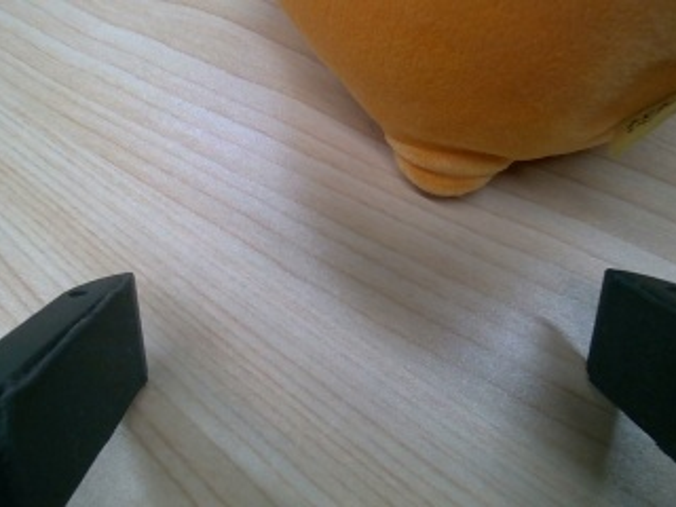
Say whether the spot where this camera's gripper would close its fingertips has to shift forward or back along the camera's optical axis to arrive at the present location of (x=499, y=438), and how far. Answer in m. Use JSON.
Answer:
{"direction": "back", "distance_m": 0.019}

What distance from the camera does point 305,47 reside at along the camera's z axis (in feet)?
0.471

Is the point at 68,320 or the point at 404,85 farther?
the point at 404,85

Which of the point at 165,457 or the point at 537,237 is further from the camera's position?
the point at 537,237

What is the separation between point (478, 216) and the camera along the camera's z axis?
117mm

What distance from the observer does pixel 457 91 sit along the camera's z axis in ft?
0.275

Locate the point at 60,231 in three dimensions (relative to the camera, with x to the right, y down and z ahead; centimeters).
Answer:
(-7.0, -0.6, 11.2)

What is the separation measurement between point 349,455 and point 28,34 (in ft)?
0.523

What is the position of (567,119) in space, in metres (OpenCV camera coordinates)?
(0.042, -0.024, 0.084)

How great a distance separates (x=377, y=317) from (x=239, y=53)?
9.4 cm

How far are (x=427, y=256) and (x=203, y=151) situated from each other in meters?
0.066

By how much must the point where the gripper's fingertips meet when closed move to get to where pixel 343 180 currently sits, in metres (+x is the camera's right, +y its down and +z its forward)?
(-0.004, -0.028, 0.009)

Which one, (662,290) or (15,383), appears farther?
(662,290)

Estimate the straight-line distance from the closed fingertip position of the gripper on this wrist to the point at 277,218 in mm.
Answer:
27

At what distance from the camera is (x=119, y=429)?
92 mm

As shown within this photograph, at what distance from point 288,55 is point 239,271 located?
74 mm

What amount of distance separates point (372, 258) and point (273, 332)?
3.0 cm

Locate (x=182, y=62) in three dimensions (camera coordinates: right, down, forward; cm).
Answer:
(-4.8, -5.9, 14.0)

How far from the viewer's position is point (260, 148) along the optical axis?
12.5 centimetres

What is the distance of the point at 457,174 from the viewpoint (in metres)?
0.105

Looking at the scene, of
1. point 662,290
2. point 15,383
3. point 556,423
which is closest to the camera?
point 15,383

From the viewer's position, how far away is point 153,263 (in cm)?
10.9

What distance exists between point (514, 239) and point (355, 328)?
4.6 cm

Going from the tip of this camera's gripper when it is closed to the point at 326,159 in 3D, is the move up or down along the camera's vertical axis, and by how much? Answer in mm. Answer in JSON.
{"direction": "up", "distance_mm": 34}

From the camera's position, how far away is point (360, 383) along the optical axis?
98 millimetres

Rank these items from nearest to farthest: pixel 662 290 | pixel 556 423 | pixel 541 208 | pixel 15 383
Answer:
1. pixel 15 383
2. pixel 662 290
3. pixel 556 423
4. pixel 541 208

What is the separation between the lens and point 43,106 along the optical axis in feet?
0.427
